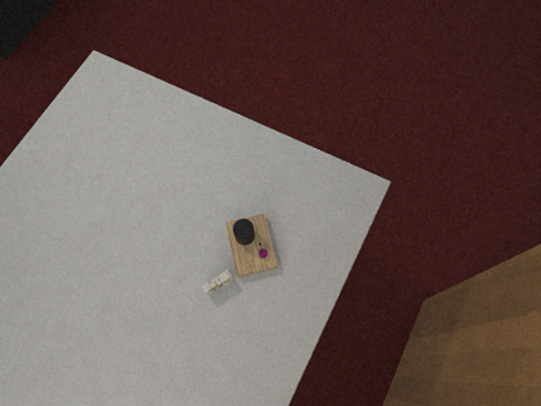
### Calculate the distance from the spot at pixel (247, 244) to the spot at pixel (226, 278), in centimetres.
8.0 cm

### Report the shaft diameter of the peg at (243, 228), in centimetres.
4.0 cm

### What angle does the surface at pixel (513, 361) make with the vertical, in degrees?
0 deg

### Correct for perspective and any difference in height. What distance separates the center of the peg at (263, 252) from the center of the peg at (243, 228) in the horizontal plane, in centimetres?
5.2 cm

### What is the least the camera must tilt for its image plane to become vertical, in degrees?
69 deg

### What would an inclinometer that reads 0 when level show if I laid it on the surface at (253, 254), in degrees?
0 deg

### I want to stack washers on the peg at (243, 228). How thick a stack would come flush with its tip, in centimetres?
4.5 cm

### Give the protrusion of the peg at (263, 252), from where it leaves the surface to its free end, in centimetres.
1.0 cm

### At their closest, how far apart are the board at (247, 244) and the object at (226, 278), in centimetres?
0.9 cm

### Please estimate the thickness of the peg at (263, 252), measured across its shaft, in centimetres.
1.7 cm

